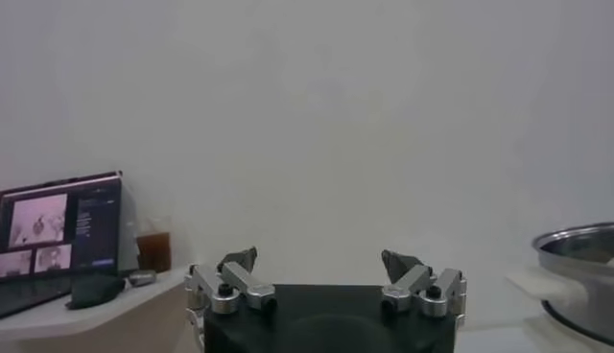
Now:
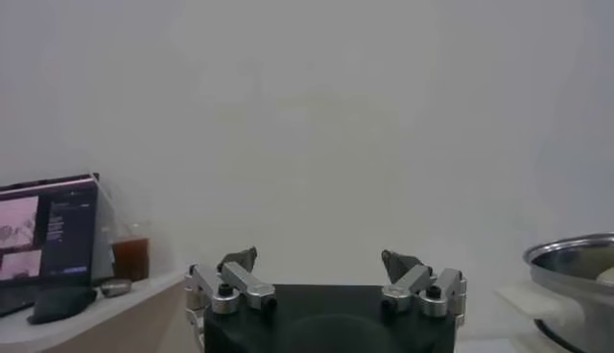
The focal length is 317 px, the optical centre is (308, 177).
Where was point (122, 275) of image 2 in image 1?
[146, 267]
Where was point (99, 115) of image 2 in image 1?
[121, 116]
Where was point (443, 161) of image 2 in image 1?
[454, 154]
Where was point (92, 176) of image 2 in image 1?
[118, 173]
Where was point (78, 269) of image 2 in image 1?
[105, 261]
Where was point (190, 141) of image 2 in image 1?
[207, 139]
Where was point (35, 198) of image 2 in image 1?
[65, 195]
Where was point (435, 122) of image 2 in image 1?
[445, 115]
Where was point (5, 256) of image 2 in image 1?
[38, 250]
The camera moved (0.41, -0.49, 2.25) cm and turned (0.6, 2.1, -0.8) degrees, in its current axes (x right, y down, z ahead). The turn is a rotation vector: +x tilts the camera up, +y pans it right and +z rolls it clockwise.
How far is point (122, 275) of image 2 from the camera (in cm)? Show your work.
Match in image 1: (146, 267)
Lens distortion: small
With the camera's turn undone = (146, 267) rotated by (-0.6, -2.1, 0.8) degrees = (129, 270)
Disparity in x = 129 - 122 = 7 px, too small to triangulate
Depth ≈ 65.7 cm
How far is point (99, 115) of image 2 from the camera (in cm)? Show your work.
Match in image 1: (121, 116)
Lens distortion: small
With the camera's turn undone = (121, 116) rotated by (-0.6, -2.1, 0.8) degrees = (106, 115)
Disparity in x = 106 - 99 = 7 px, too small to triangulate
Depth ≈ 76.3 cm
